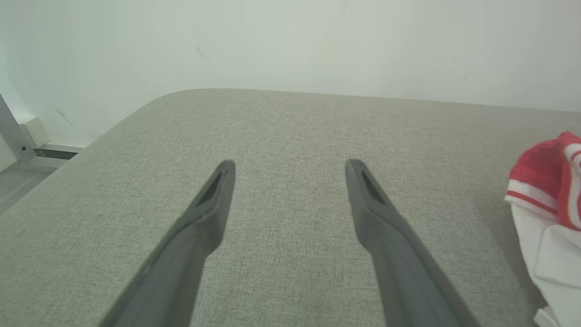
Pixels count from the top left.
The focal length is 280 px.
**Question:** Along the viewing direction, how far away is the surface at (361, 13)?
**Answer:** Approx. 54.5 cm

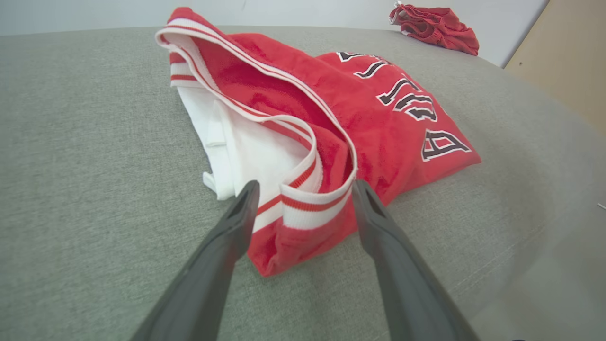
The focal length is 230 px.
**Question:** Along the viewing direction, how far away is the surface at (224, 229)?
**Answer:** Approx. 7.9 cm

